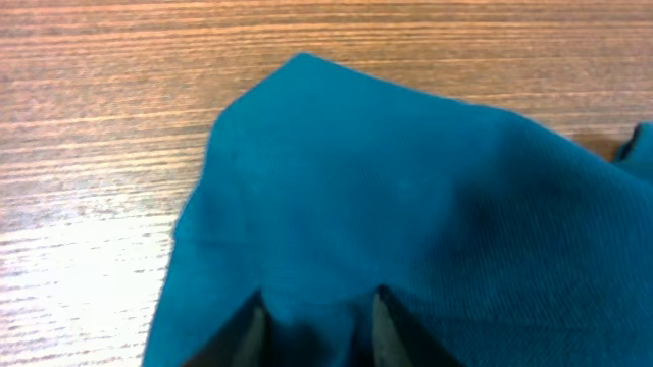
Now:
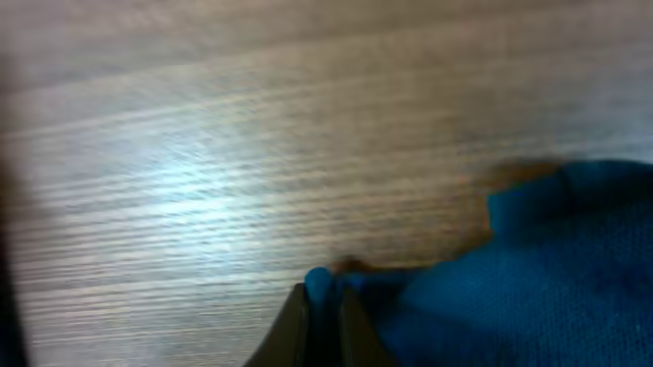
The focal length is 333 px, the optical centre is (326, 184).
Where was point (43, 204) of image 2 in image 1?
out of view
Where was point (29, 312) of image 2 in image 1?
out of view
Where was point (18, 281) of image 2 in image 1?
out of view
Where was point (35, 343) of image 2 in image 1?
out of view
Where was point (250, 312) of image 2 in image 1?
out of view
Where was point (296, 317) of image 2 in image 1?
on the gripper
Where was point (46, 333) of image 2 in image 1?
out of view
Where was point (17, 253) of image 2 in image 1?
out of view
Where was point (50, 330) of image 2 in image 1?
out of view
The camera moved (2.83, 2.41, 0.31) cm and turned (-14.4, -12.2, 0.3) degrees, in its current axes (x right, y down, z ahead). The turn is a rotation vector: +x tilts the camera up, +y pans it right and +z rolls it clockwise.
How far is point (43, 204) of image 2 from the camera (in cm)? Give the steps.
Match in image 1: out of view, so can't triangulate
Depth ≈ 12.1 cm
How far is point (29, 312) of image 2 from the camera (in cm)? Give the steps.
Match in image 1: out of view, so can't triangulate
Depth ≈ 12.3 cm
